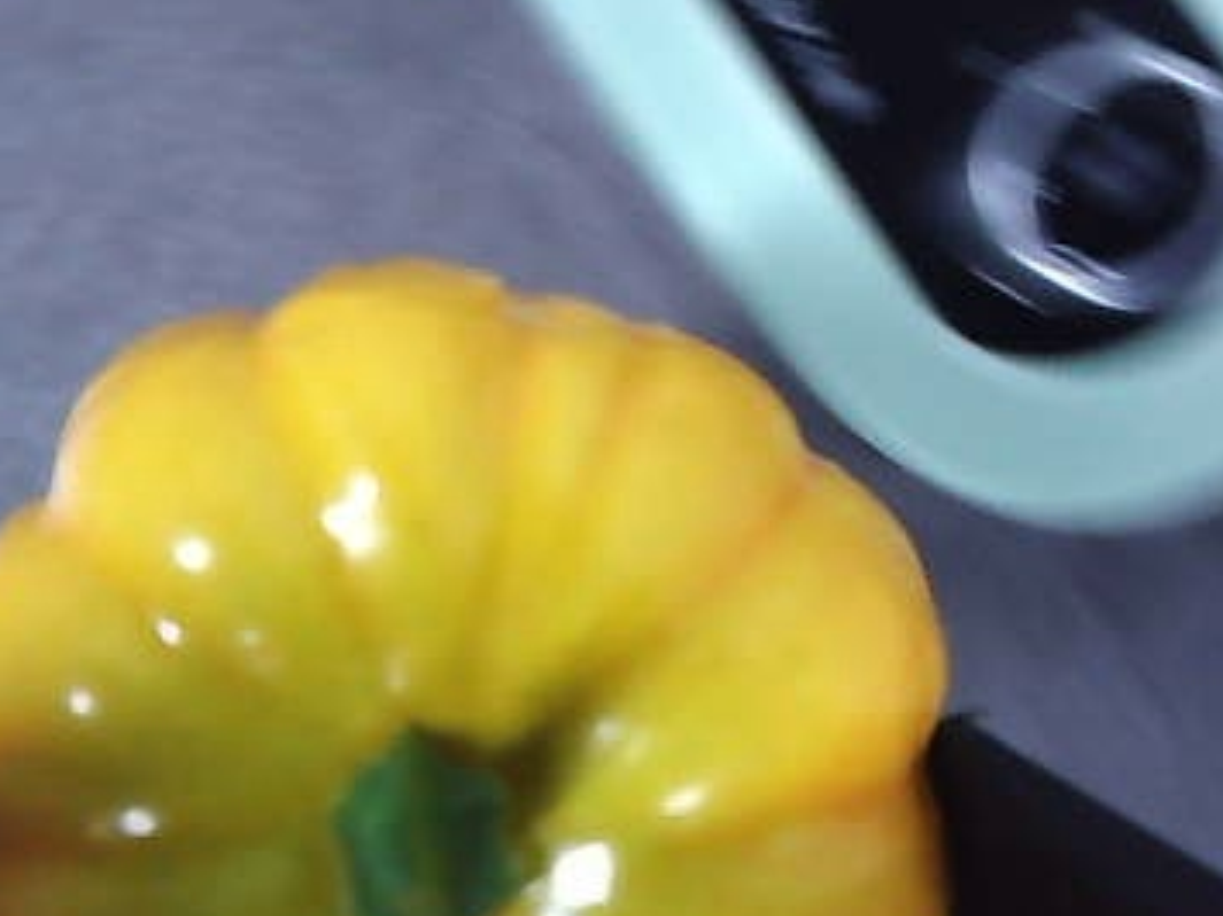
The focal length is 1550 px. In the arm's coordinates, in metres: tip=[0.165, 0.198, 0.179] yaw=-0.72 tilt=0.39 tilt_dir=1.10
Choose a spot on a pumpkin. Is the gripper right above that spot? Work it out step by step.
Pumpkin: pixel (449, 738)
Spot straight below the gripper: (450, 777)
Offset right in the image ≈ 0.002 m
Offset up in the image ≈ 0.008 m
Image right, in the arm's axes = (cos(yaw), sin(yaw)) = (cos(-0.72), sin(-0.72)) = (0.752, -0.659)
Image up, in the arm's axes = (-sin(yaw), cos(yaw)) = (0.659, 0.752)
Move = offset right · image right + offset up · image up = 0.002 · (0.752, -0.659) + 0.008 · (0.659, 0.752) = (0.007, 0.005) m
New position = tip + move = (0.165, 0.198) + (0.007, 0.005) = (0.172, 0.203) m
Distance to move = √(0.007² + 0.005²) = 0.009 m
Lined up (within 0.02 m)? 0.009 < 0.02, so yes
